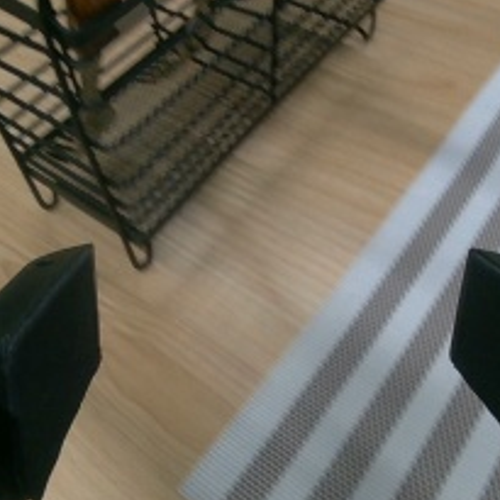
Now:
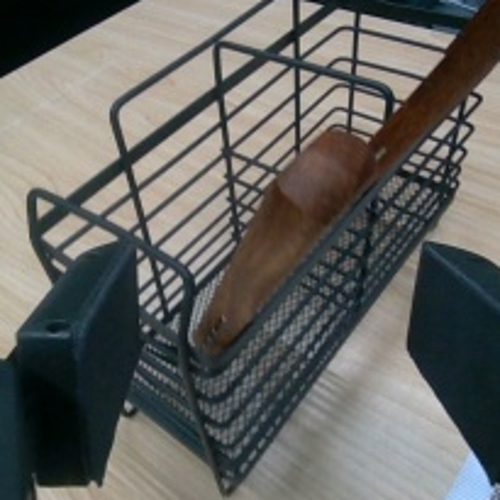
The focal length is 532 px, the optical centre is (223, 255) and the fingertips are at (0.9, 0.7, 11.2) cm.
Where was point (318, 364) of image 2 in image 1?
[220, 149]
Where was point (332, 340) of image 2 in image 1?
[238, 127]
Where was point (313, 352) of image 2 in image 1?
[214, 137]
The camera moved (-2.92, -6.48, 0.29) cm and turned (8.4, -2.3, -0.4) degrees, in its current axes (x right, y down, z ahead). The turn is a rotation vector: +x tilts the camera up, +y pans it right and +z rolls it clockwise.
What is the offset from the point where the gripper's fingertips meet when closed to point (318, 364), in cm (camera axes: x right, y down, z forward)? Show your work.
Match in image 1: (220, 149)
Lens distortion: small
Without the rotation = (220, 149) rotated by (-8.4, 2.3, 0.4) degrees = (242, 228)
Parallax in y = 228 − 364 = -136 px
Pixels from centre = 228 − 255 = -27 px
Depth = (focal length × move down − pixels from centre × move ahead) ÷ parallax = (532 × (-6.48) − (-27) × 0.29) ÷ (-136) = (-3447.36 − (-7.83)) ÷ (-136) = -3439.53 ÷ (-136) = 25.3 cm
Right of the camera = (x − centre x) × depth ÷ focal length = (318 − 223) × 25.3 ÷ 532 = 4.5 cm
Down from the camera = (y − centre y) × depth ÷ focal length = (364 − 255) × 25.3 ÷ 532 = 5.2 cm
Offset = (right, down, depth) − fingertips = (4.5, 5.2, 25.3) − (0.9, 0.7, 11.2) = (3.6, 4.5, 14.1) cm
Between the fingers? no
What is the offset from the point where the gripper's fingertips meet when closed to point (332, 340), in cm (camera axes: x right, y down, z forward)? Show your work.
Match in image 1: (238, 127)
Lens distortion: small
Without the rotation = (238, 127) rotated by (-8.4, 2.3, 0.4) degrees = (259, 207)
Parallax in y = 207 − 340 = -133 px
Pixels from centre = 207 − 255 = -48 px
Depth = (focal length × move down − pixels from centre × move ahead) ÷ parallax = (532 × (-6.48) − (-48) × 0.29) ÷ (-133) = (-3447.36 − (-13.92)) ÷ (-133) = -3433.44 ÷ (-133) = 25.8 cm
Right of the camera = (x − centre x) × depth ÷ focal length = (332 − 223) × 25.8 ÷ 532 = 5.3 cm
Down from the camera = (y − centre y) × depth ÷ focal length = (340 − 255) × 25.8 ÷ 532 = 4.1 cm
Offset = (right, down, depth) − fingertips = (5.3, 4.1, 25.8) − (0.9, 0.7, 11.2) = (4.4, 3.4, 14.6) cm
Between the fingers? no
